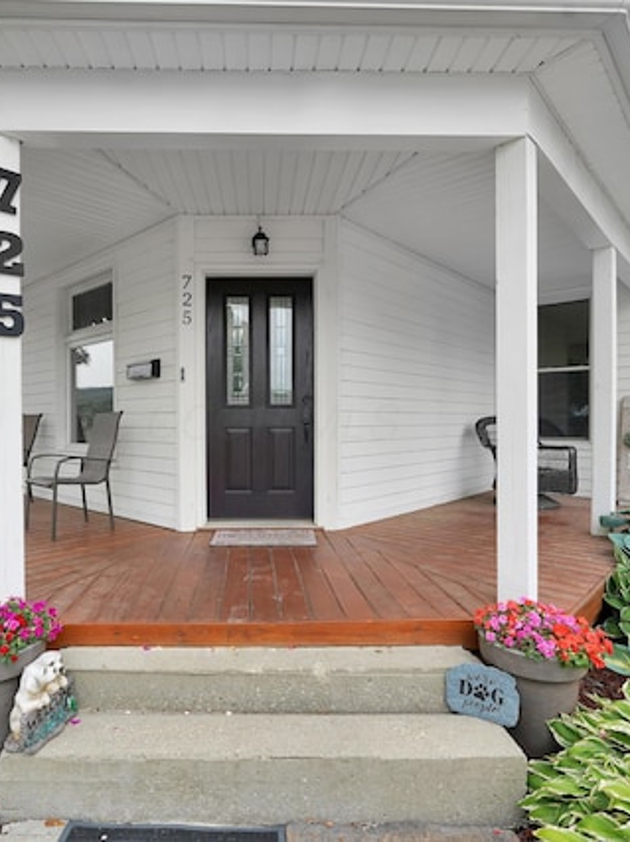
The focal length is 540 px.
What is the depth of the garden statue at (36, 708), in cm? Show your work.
Endpoints: (58, 650), (30, 752)
Actual size ≈ 37.0 cm
Apparent size = √((58 − 30)² + (752 − 650)²) = 106 px
Depth = focal length × actual size / apparent size = 540 × 37.0 / 106 = 188.5 cm
